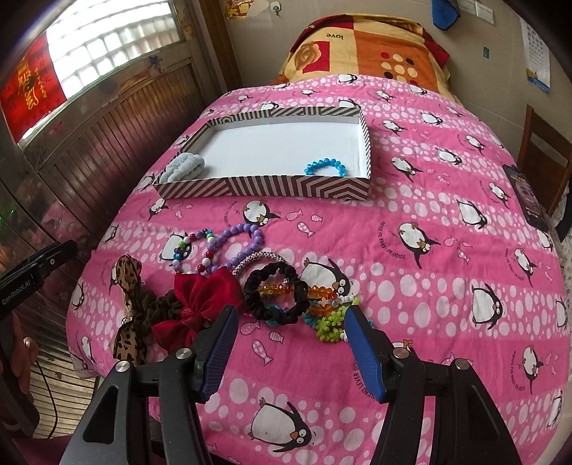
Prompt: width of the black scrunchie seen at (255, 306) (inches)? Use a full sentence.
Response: The estimated width of the black scrunchie seen at (255, 306) is 2.2 inches.

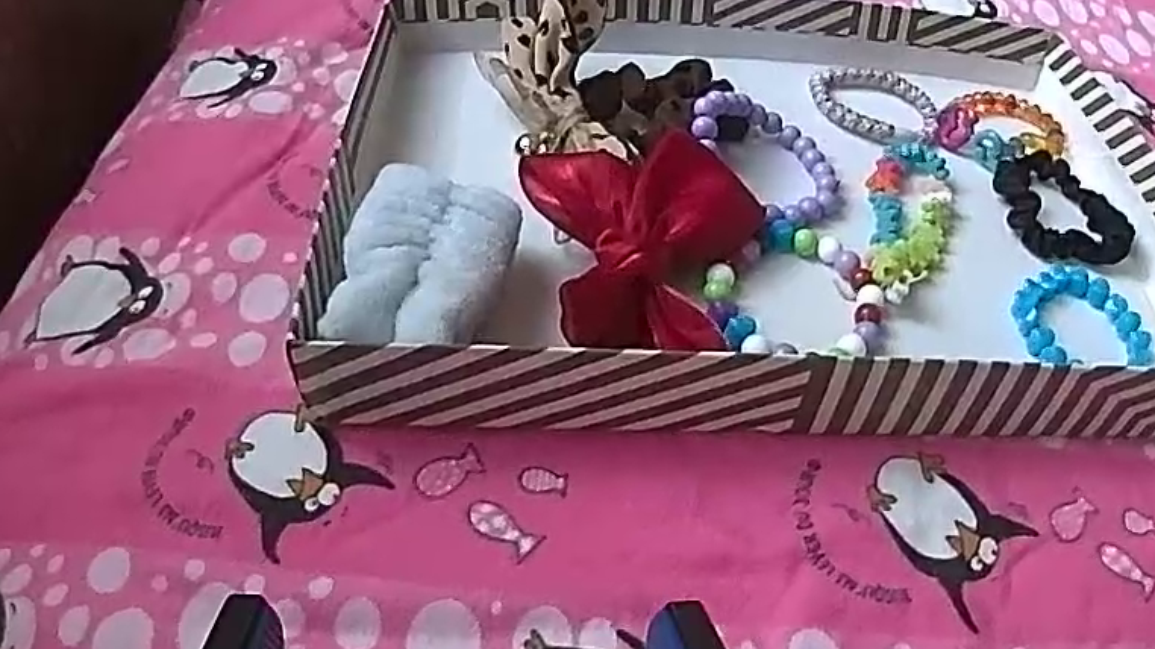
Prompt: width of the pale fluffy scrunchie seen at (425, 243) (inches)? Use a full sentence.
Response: The estimated width of the pale fluffy scrunchie seen at (425, 243) is 1.8 inches.

